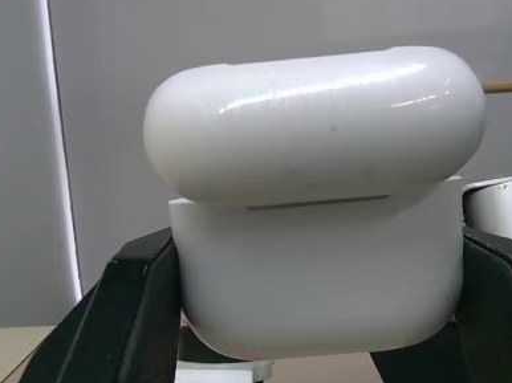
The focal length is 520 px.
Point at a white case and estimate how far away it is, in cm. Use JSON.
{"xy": [315, 224], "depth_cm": 8.7}
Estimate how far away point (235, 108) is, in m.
0.07
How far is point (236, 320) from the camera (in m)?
0.09
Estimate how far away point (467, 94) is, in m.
0.07
